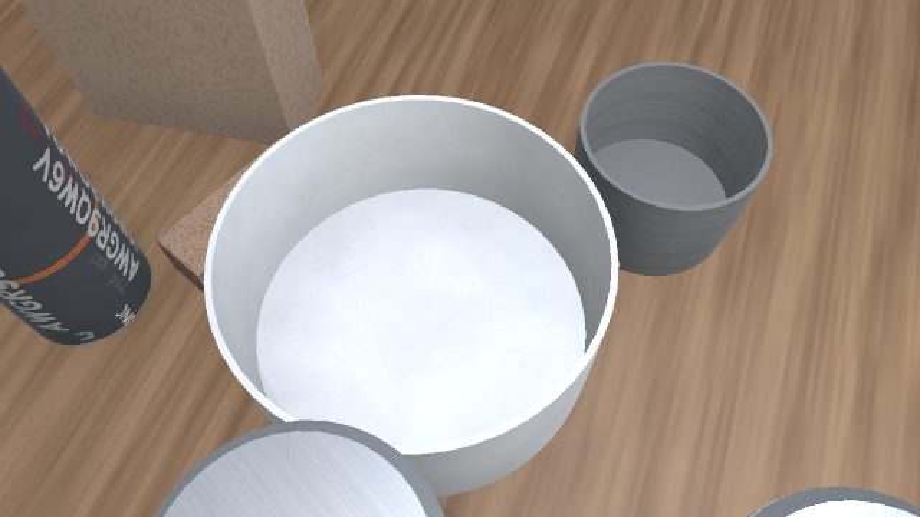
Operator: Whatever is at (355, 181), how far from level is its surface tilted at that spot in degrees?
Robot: 89°.
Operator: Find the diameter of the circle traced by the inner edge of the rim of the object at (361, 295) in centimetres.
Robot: 13.9 centimeters.
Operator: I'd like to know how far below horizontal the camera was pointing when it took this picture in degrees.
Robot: 60°.
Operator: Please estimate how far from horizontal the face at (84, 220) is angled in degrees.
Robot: 90°.
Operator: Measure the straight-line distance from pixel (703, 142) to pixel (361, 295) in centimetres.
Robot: 17.1 centimeters.
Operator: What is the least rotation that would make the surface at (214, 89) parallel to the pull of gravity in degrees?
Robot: 0°.
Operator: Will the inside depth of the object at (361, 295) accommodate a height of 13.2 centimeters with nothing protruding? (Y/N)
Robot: N.
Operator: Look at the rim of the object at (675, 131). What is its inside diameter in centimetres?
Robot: 7.2 centimeters.
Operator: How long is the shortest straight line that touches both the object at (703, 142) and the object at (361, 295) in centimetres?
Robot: 0.9 centimeters.
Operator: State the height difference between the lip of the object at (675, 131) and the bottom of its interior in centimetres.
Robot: 4.7 centimeters.
